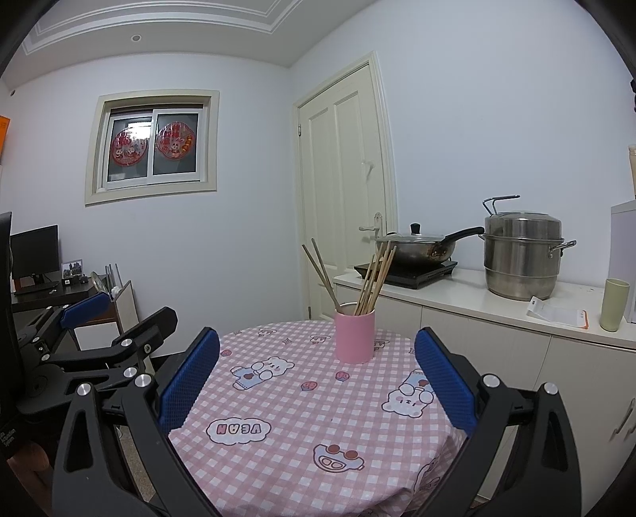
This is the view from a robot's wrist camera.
Q1. The point at (295, 150) is less than 100 in from camera, true?
1) Yes 2) No
A1. 1) Yes

Q2. The point at (307, 388) is less than 9 in from camera, true?
1) No 2) Yes
A2. 1) No

Q3. The point at (113, 292) is less than 80 in from camera, true?
1) Yes 2) No
A3. 1) Yes

Q4. The point at (235, 329) is less than 100 in from camera, true?
1) No 2) Yes
A4. 2) Yes

Q5. The point at (474, 252) is less than 70 in from camera, true?
1) No 2) Yes
A5. 2) Yes

